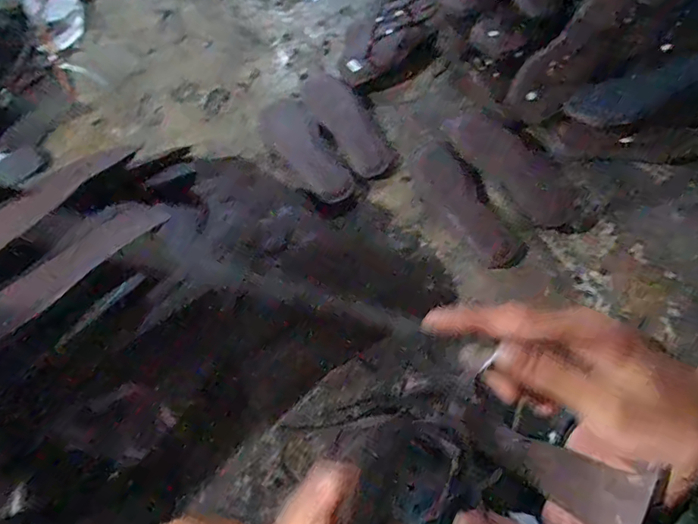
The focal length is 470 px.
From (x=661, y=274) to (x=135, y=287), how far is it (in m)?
0.726

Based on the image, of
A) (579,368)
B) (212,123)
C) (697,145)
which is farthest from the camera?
(212,123)

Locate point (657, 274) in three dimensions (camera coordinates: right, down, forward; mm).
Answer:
(442, 18, 673)

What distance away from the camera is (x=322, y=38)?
2.967ft

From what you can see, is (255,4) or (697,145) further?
(255,4)

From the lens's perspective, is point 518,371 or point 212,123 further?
point 212,123

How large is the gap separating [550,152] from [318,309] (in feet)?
1.469

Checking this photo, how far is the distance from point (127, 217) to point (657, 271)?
73.8 centimetres

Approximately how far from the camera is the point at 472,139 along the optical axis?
0.784 metres

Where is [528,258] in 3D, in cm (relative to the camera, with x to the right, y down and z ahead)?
(26.4, -0.5, 69.2)

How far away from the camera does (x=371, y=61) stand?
2.759ft

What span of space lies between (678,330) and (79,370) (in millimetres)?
771

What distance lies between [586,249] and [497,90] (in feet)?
0.979

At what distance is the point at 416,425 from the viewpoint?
0.586 metres

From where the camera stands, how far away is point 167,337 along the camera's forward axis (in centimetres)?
62.8

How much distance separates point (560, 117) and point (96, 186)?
676 millimetres

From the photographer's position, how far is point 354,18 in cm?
93.2

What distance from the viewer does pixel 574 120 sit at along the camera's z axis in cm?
71.9

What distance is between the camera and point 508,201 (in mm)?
743

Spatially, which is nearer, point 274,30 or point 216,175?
point 216,175

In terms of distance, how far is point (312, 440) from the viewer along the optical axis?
611mm

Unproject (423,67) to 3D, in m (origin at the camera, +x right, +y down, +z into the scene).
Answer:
(0.132, -0.344, 0.828)

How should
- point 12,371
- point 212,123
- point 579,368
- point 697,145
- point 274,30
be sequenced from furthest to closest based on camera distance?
1. point 274,30
2. point 212,123
3. point 697,145
4. point 12,371
5. point 579,368
